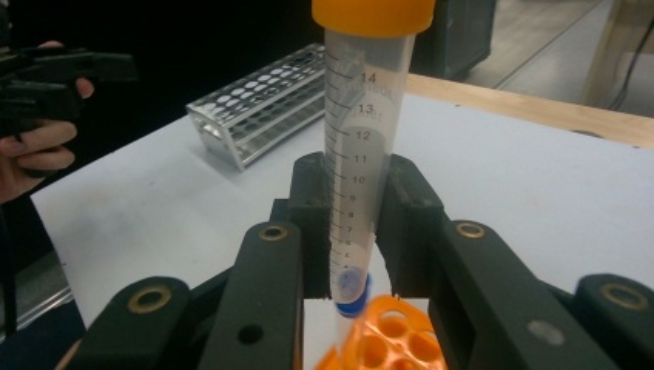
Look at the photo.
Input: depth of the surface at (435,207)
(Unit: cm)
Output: 7.6
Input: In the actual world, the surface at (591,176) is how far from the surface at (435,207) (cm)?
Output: 35.0
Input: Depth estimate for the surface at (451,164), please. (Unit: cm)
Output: 38.2
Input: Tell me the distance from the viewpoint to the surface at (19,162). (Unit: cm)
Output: 30.5
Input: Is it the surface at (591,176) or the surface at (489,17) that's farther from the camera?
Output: surface at (489,17)
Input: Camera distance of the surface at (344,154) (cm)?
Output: 7.3
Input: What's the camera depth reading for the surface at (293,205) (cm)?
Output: 7.4
